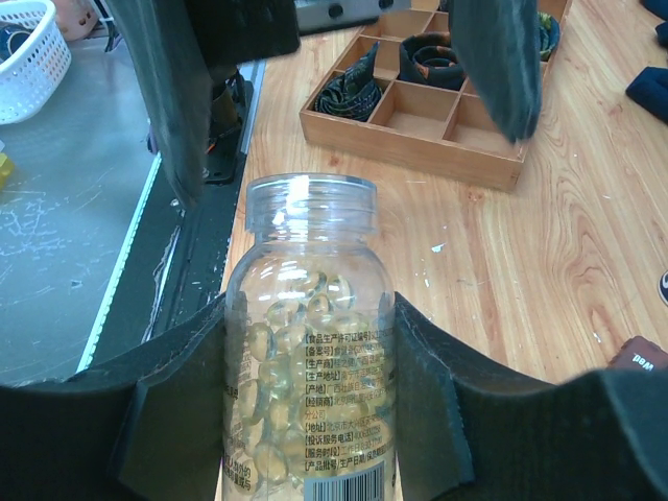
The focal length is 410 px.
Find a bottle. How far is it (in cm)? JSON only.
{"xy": [311, 391], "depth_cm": 9.5}
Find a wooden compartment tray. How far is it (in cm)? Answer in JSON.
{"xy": [455, 148], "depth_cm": 43.1}
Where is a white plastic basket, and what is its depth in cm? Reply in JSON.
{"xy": [33, 72], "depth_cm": 59.7}
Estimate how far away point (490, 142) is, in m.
0.485
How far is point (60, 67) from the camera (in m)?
0.657
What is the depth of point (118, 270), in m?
0.447
